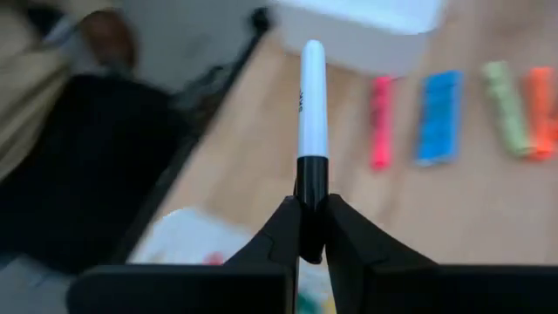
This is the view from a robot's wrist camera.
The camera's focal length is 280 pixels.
Input: If I'm looking through this camera, how far away is point (300, 43)?
Output: approximately 37 cm
Input: Range to point (453, 168)?
Output: approximately 30 cm
Input: How far back from the lens is point (459, 225)?
Output: approximately 28 cm
